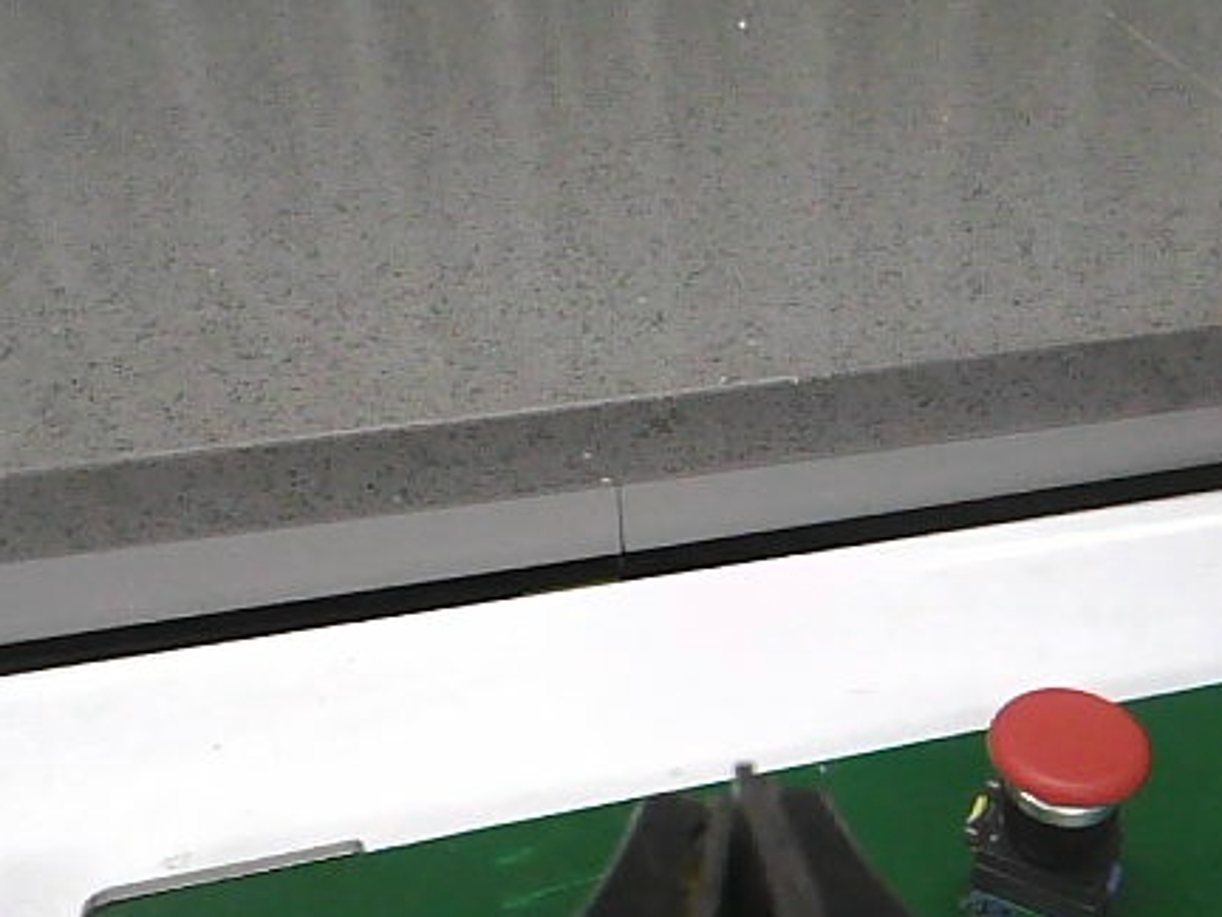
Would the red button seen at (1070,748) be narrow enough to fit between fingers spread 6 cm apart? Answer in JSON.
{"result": true}
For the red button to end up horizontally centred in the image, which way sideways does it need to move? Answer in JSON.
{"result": "left"}
